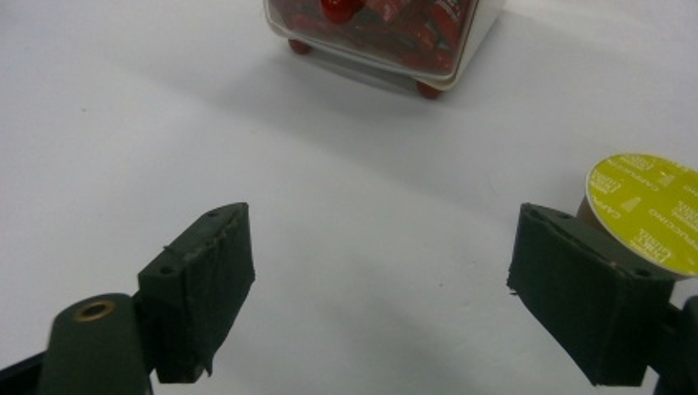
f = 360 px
1. I'd like the distance from the camera to the capsule @ (651, 206). I need it in m.
0.12 m
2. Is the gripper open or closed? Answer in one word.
Open
3. So how far is the capsule @ (651, 206) from the spot at (86, 274)? I need it in m.
0.21 m
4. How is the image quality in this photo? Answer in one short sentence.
The photo is slightly soft and grainy, with muted lighting.
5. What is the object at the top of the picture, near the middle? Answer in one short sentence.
It is a clear-fronted container with red items inside and small red feet.
